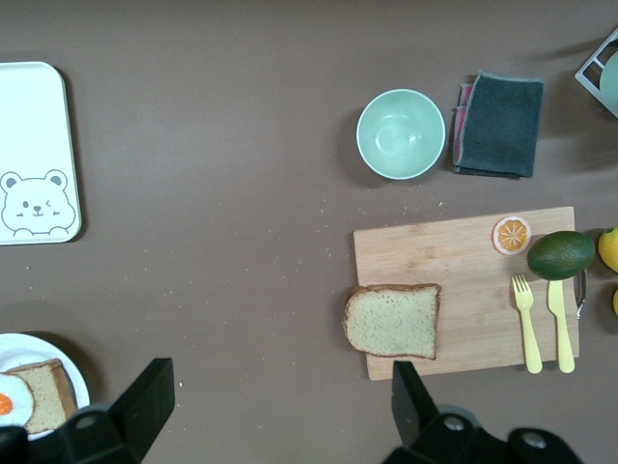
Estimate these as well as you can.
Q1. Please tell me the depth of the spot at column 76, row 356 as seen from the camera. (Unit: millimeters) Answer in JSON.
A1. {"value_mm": 608}

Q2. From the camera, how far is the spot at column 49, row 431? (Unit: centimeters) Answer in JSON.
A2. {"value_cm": 59.2}

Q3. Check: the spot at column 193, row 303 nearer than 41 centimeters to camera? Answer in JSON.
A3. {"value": false}

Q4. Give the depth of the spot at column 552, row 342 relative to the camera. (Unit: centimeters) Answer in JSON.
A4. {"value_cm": 57.1}

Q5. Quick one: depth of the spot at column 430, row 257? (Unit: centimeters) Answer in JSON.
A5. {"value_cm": 56.2}

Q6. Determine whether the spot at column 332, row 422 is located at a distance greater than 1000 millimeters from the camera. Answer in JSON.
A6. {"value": false}

